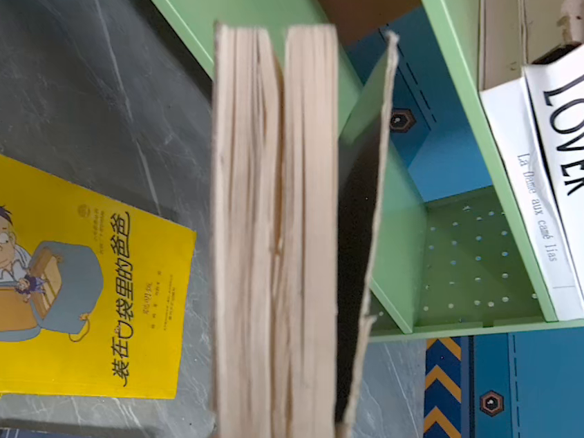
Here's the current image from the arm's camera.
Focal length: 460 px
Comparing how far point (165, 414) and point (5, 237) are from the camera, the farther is point (165, 414).
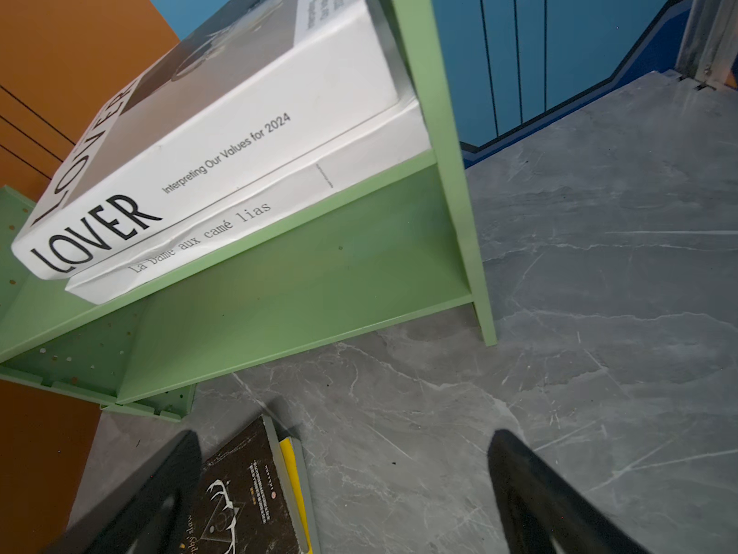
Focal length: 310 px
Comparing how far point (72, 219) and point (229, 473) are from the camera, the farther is point (229, 473).
